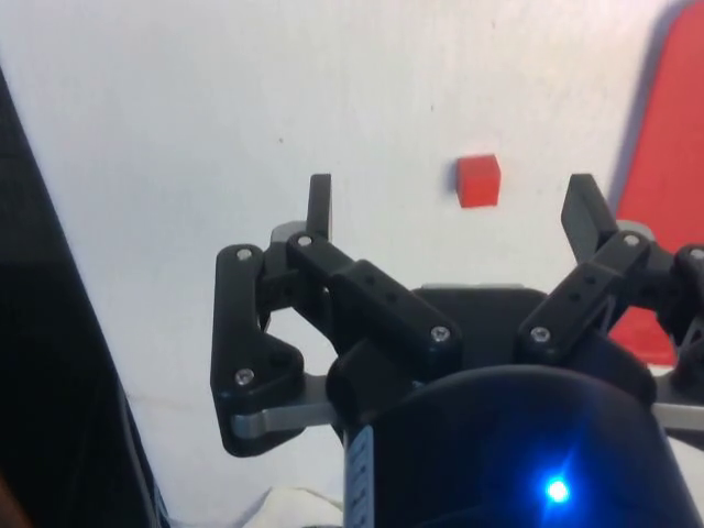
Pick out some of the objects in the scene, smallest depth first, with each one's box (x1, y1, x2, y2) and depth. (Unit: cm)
- red cube: [457, 155, 501, 208], 50.7 cm
- red tray: [612, 1, 704, 365], 54.8 cm

